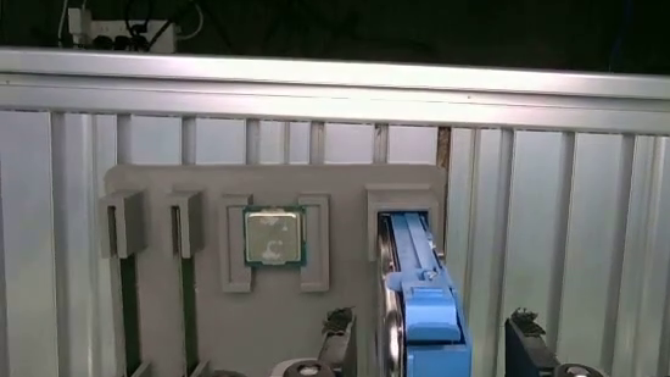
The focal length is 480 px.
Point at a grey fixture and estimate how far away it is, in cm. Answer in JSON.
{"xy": [171, 192], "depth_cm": 28.8}
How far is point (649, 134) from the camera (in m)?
0.311
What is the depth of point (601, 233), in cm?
31.7
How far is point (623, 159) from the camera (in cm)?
31.2
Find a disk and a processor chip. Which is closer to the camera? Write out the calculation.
Disk: pixel (424, 321), depth ≈ 15.3 cm
Processor chip: pixel (274, 236), depth ≈ 28.7 cm
Compare the depths: 15.3 < 28.7
Answer: disk
